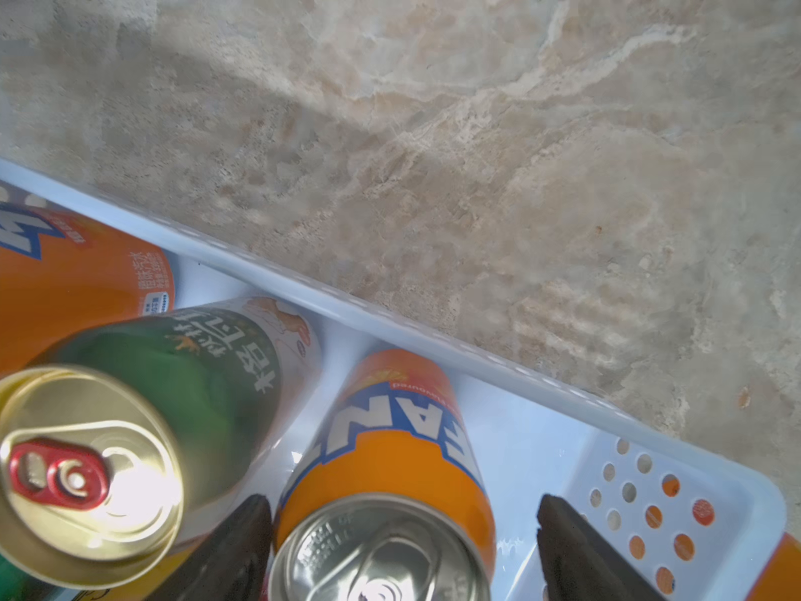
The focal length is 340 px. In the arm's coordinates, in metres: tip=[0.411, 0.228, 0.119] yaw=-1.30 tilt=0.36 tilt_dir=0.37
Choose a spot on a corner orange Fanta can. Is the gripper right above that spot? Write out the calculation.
Corner orange Fanta can: at (383, 520)
Spot straight below the gripper: (406, 509)
Gap right in the image ≈ -0.005 m
Gap up in the image ≈ 0.008 m (measured parallel to the ground, though from here the point appears below the landing spot)
Image right, in the arm's axes = (cos(yaw), sin(yaw)) = (cos(-1.30), sin(-1.30)) = (0.267, -0.964)
Image up, in the arm's axes = (-sin(yaw), cos(yaw)) = (0.964, 0.267)
Move = gap right × image right + gap up × image up = -0.005 × (0.267, -0.964) + 0.008 × (0.964, 0.267) = (0.006, 0.007) m
Goal = tip + move = (0.411, 0.228) + (0.006, 0.007) = (0.417, 0.235) m
Length of the move = √(0.006² + 0.007²) = 0.009 m
Lined up (within 0.02 m)? 0.009 < 0.02, so yes
